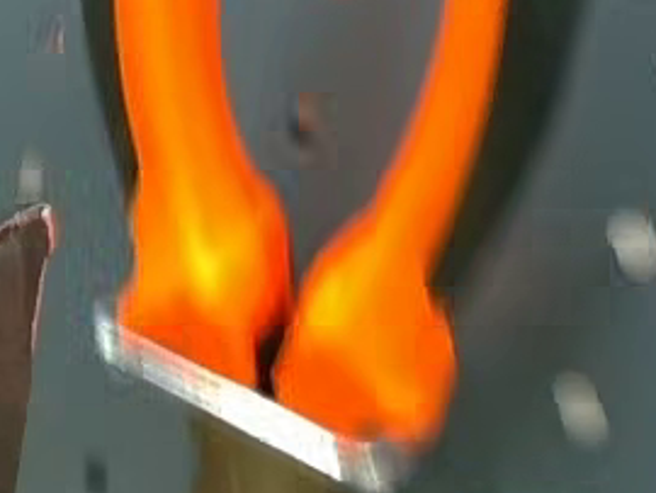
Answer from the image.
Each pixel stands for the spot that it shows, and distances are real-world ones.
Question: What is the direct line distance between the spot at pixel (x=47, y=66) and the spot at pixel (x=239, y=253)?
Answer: 7.2 centimetres

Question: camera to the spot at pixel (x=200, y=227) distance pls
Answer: 11.2 centimetres

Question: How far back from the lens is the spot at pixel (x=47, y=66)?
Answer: 16.4 centimetres

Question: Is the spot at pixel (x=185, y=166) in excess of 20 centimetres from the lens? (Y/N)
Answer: N

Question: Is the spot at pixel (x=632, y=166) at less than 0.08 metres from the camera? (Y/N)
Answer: N

